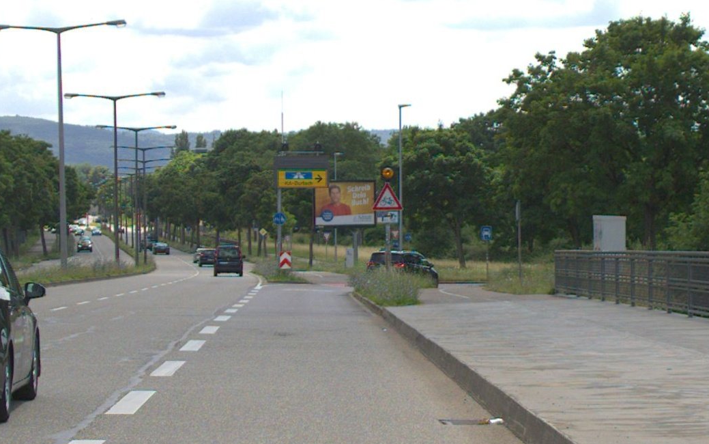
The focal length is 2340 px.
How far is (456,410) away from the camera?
20.3m

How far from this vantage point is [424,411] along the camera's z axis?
65.5 feet

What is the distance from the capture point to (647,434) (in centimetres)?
1514

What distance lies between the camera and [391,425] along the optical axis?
61.1 feet

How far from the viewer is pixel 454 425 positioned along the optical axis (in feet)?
61.0

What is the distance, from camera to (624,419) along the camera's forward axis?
16.4 m

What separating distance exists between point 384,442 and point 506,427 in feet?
5.81

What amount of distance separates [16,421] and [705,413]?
542 centimetres

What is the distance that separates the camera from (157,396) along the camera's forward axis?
21.3m

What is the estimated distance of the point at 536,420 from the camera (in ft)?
61.3

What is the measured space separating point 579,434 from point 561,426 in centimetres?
55

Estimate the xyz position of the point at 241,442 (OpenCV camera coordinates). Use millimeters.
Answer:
(-810, 1577, 16782)

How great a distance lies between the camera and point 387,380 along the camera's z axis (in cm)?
2432

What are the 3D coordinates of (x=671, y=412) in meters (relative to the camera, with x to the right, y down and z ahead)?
(2.29, 1.36, 16.94)

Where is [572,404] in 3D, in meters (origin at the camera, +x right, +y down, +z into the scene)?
(1.67, 1.39, 17.98)
